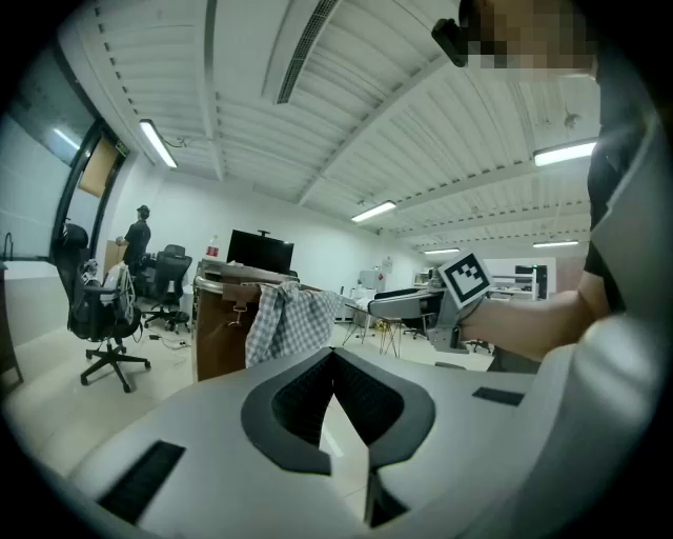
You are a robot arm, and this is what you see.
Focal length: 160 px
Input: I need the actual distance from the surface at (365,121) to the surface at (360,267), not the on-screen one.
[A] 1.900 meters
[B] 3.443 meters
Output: B
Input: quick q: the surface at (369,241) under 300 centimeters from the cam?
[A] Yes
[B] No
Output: B
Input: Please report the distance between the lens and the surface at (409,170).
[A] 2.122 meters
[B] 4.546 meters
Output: A
